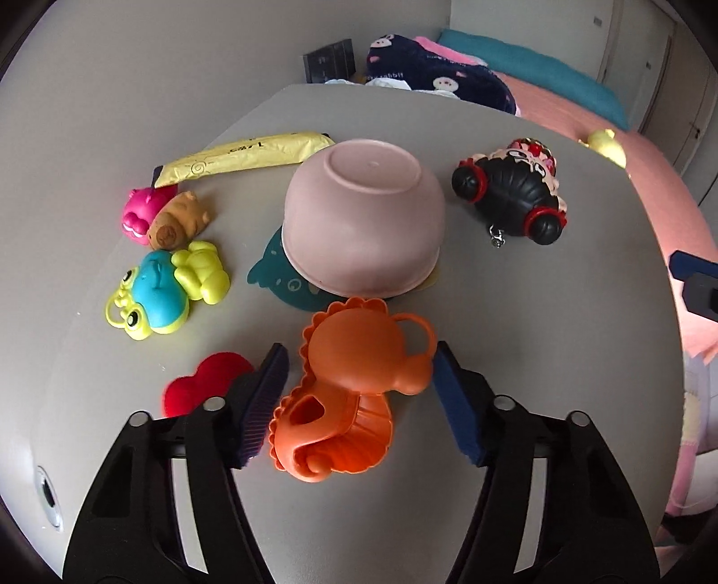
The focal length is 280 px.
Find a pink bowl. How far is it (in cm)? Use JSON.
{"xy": [362, 230], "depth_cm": 10.8}
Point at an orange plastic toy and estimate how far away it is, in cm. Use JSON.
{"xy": [332, 422], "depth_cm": 8.9}
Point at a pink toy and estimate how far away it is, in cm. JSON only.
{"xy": [143, 205], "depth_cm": 14.5}
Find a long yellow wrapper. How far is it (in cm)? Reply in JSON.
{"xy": [282, 148], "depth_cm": 17.7}
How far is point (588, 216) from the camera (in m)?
0.170
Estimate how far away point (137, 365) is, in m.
0.123
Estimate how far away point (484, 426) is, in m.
0.067
